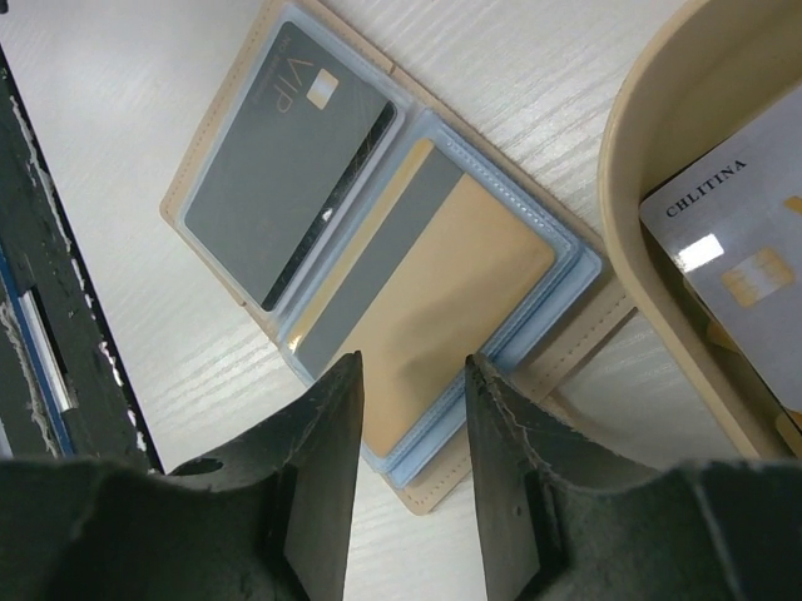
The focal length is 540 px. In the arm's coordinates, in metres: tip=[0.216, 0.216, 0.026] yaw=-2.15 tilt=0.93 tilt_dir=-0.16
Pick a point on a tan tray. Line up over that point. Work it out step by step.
Tan tray: at (736, 50)
Spot straight below the gripper: (429, 357)
Gap right in the image ≈ 0.075 m
Gap up in the image ≈ 0.073 m
Image right, in the arm's axes = (cos(yaw), sin(yaw)) = (cos(-2.15), sin(-2.15)) = (-0.547, -0.837)
Image up, in the arm's axes = (-sin(yaw), cos(yaw)) = (0.837, -0.547)
Move = gap right · image right + gap up · image up = 0.075 · (-0.547, -0.837) + 0.073 · (0.837, -0.547) = (0.020, -0.103) m
Goal = tip + move = (0.216, 0.216) + (0.020, -0.103) = (0.236, 0.113) m
Distance to move = √(0.020² + (-0.103)²) = 0.105 m
Lined up before the move (within 0.02 m)? 0.105 ≥ 0.02, so no
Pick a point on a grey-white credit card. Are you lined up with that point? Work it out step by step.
Grey-white credit card: at (312, 122)
Spot straight below the gripper: (429, 357)
Gap right in the image ≈ -0.045 m
Gap up in the image ≈ 0.074 m
Image right, in the arm's axes = (cos(yaw), sin(yaw)) = (cos(-2.15), sin(-2.15)) = (-0.547, -0.837)
Image up, in the arm's axes = (-sin(yaw), cos(yaw)) = (0.837, -0.547)
Move = gap right · image right + gap up · image up = -0.045 · (-0.547, -0.837) + 0.074 · (0.837, -0.547) = (0.087, -0.003) m
Goal = tip + move = (0.216, 0.216) + (0.087, -0.003) = (0.303, 0.213) m
Distance to move = √(0.087² + (-0.003)²) = 0.087 m
Lined up (within 0.02 m)? 0.087 ≥ 0.02, so no
